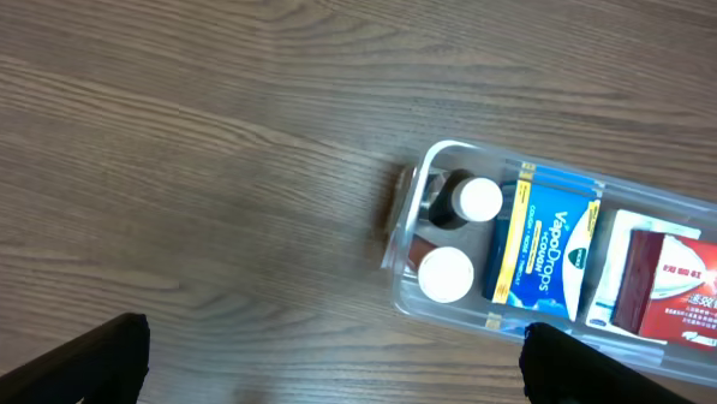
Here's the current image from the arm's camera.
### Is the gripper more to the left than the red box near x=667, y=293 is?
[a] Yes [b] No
[a] Yes

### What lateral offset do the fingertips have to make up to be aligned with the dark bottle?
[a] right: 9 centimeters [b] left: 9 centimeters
[a] right: 9 centimeters

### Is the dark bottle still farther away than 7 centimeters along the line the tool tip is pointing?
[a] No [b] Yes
[b] Yes

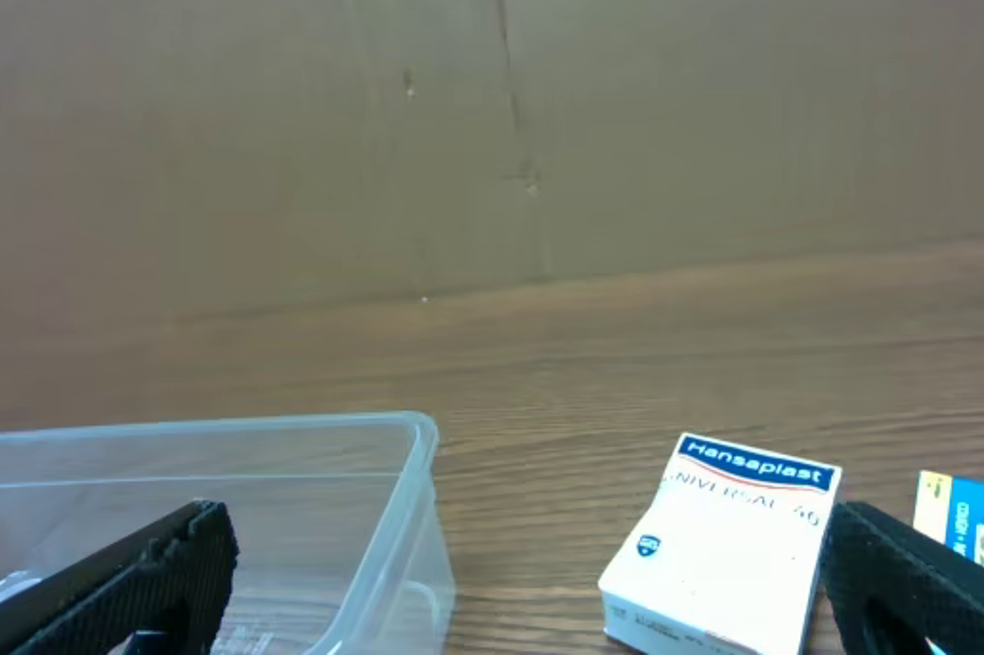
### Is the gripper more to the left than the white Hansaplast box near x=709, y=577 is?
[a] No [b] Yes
[b] Yes

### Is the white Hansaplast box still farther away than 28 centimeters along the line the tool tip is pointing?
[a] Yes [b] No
[b] No

